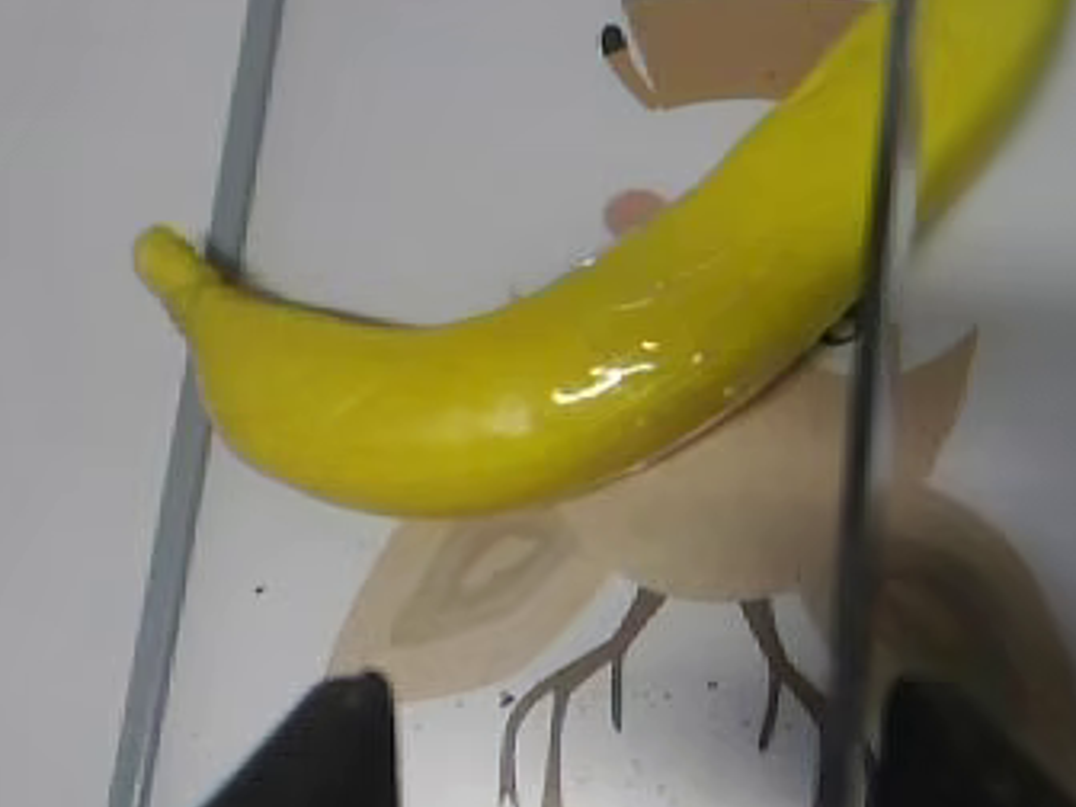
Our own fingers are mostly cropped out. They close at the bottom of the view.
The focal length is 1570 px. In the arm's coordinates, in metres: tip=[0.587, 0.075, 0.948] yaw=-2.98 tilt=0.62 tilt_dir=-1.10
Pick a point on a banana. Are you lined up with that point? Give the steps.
Banana: at (536, 401)
Going straight down, the gripper lands at: (816, 773)
Error right in the picture ≈ -0.043 m
Error up in the picture ≈ 0.061 m
Picture right, in the arm's axes = (cos(yaw), sin(yaw)) = (cos(-2.98), sin(-2.98)) = (-0.987, -0.161)
Picture up, in the arm's axes = (-sin(yaw), cos(yaw)) = (0.161, -0.987)
Move = error right · picture right + error up · picture up = -0.043 · (-0.987, -0.161) + 0.061 · (0.161, -0.987) = (0.052, -0.053) m
New position = tip + move = (0.587, 0.075) + (0.052, -0.053) = (0.639, 0.022) m
Length of the move = √(0.052² + (-0.053)²) = 0.074 m
Lined up (within 0.02 m)? 0.074 ≥ 0.02, so no
